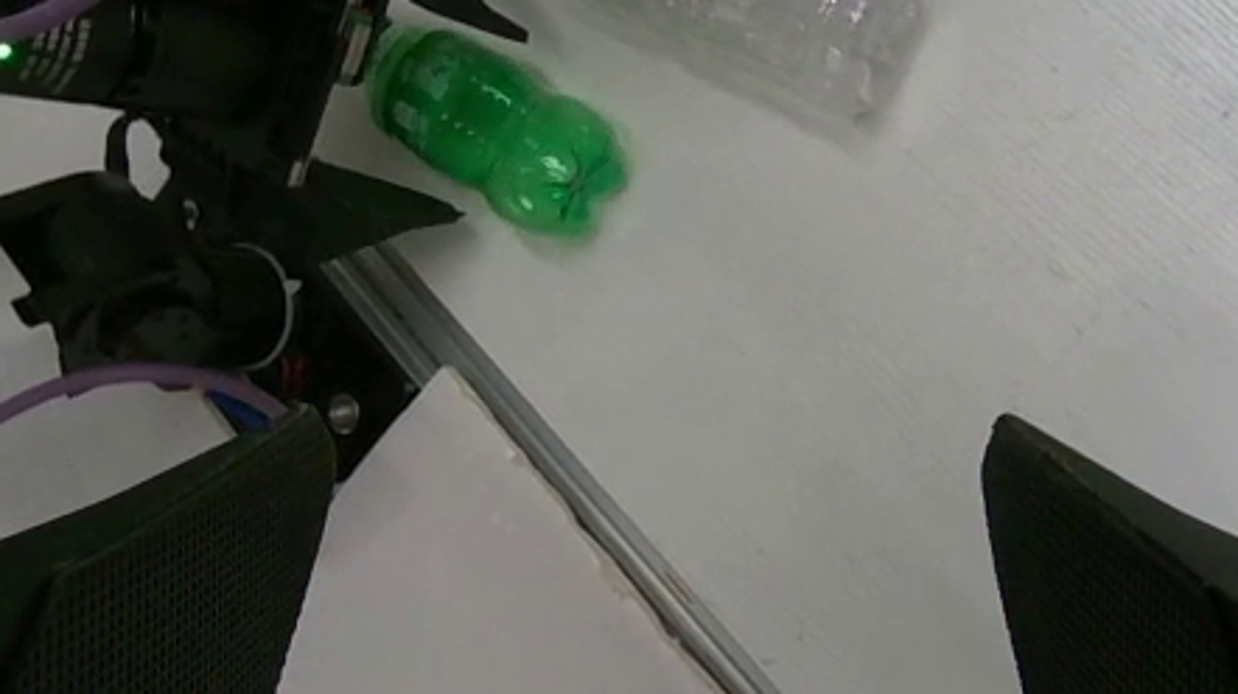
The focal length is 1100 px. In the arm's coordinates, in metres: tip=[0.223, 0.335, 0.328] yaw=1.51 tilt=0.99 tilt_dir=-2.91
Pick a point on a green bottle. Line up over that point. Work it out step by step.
Green bottle: at (480, 116)
Going straight down, the gripper lands at: (1001, 381)
Gap right in the picture: about -0.228 m
Gap up in the picture: about 0.119 m
Picture right, in the arm's axes = (cos(yaw), sin(yaw)) = (cos(1.51), sin(1.51)) = (0.061, 0.998)
Picture up, in the arm's axes = (-sin(yaw), cos(yaw)) = (-0.998, 0.061)
Move = gap right * picture right + gap up * picture up = -0.228 * (0.061, 0.998) + 0.119 * (-0.998, 0.061) = (-0.133, -0.220) m
New position = tip + move = (0.223, 0.335) + (-0.133, -0.220) = (0.090, 0.115) m
Distance to move = sqrt((-0.133)^2 + (-0.220)^2) = 0.257 m
Lined up already (within 0.02 m)? 0.257 >= 0.02, so no
